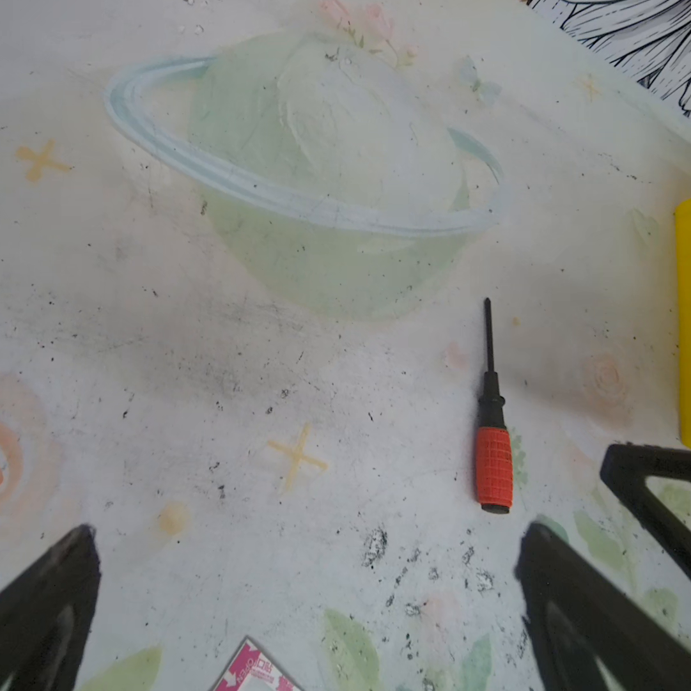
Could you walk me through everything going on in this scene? A small screwdriver with a red and black handle lies on a pale, scuffed surface decorated with a ringed planet, flowers, leaves and little crosses. Dark gripper fingers reach in at the bottom corners, and a pink and white item peeks in between them. Along the right side there are parts of a yellow object and a black one, with a black-and-white line drawing in the top corner.
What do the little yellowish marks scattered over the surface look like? Several of them look like small crosses or twinkling stars.
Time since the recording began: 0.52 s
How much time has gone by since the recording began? 0.52 s have gone by since the recording began.
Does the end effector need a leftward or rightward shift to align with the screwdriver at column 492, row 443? right
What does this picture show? It shows a close view of a worn, decorated surface with a small screwdriver lying on it and dark gripper fingers at the edges.
